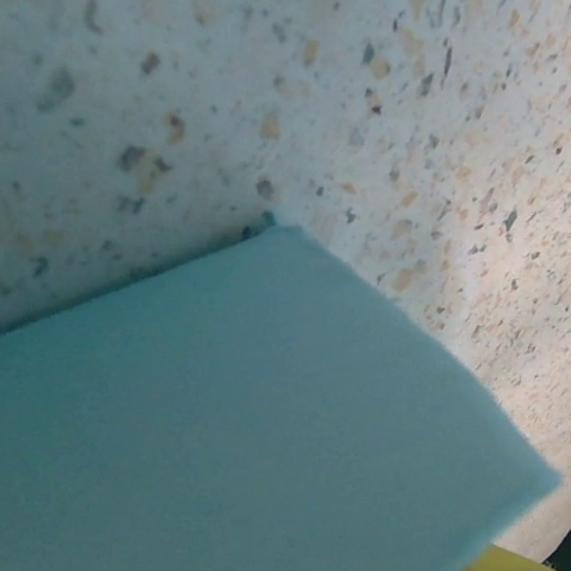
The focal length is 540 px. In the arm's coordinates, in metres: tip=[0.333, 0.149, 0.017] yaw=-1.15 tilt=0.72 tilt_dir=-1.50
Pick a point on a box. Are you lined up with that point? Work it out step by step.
Box: at (153, 467)
Going straight down, the gripper lands at: (295, 486)
Error right in the picture ≈ -0.026 m
Error up in the picture ≈ 0.052 m
Picture right, in the arm's axes = (cos(yaw), sin(yaw)) = (cos(-1.15), sin(-1.15)) = (0.408, -0.913)
Picture up, in the arm's axes = (-sin(yaw), cos(yaw)) = (0.913, 0.408)
Move = error right × picture right + error up × picture up = -0.026 × (0.408, -0.913) + 0.052 × (0.913, 0.408) = (0.037, 0.045) m
Target = tip + move = (0.333, 0.149) + (0.037, 0.045) = (0.370, 0.194) m
Length of the move = √(0.037² + 0.045²) = 0.058 m
Lined up (within 0.02 m)? 0.058 ≥ 0.02, so no
